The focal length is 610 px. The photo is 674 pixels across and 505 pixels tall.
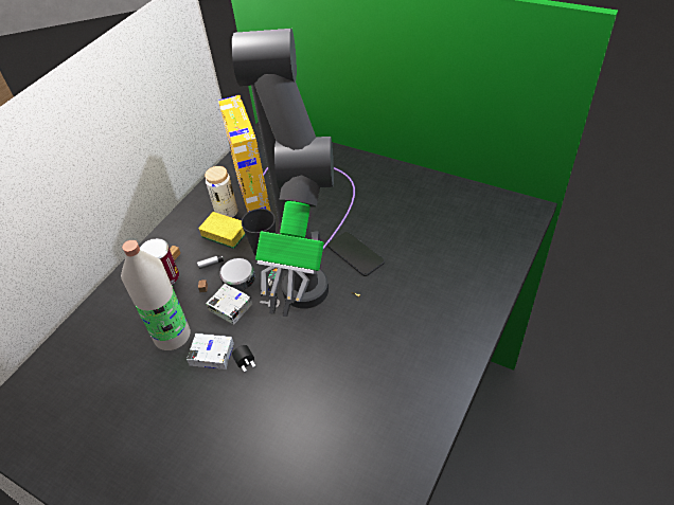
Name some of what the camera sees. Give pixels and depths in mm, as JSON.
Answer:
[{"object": "charger", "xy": [243, 357], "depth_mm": 1310}, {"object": "bottle", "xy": [154, 298], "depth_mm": 1242}, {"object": "box", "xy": [210, 352], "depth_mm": 1337}, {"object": "phone", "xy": [356, 253], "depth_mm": 1532}]

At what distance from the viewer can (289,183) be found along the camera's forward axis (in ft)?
3.297

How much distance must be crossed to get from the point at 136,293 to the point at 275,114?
1.642ft

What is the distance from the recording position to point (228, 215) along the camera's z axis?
164.1 centimetres

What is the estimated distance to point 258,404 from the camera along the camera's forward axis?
1.274 m

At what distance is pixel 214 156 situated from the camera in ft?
6.751

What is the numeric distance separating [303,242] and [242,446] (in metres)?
0.474

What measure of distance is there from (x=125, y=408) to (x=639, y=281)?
203.8 cm

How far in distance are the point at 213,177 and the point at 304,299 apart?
416mm

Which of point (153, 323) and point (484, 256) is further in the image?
point (484, 256)

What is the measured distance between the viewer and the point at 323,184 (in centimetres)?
101.7

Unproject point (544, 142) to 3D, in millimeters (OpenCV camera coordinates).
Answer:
(505, -270, 1506)

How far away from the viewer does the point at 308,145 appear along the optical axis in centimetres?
99.8

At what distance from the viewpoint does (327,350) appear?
1354 millimetres

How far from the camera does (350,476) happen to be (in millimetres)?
1162

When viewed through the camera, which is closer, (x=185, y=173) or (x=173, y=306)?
(x=173, y=306)

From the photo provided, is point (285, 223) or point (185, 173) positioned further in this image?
point (185, 173)

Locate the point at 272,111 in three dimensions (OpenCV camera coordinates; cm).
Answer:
(-10.5, -23.0, 98.3)
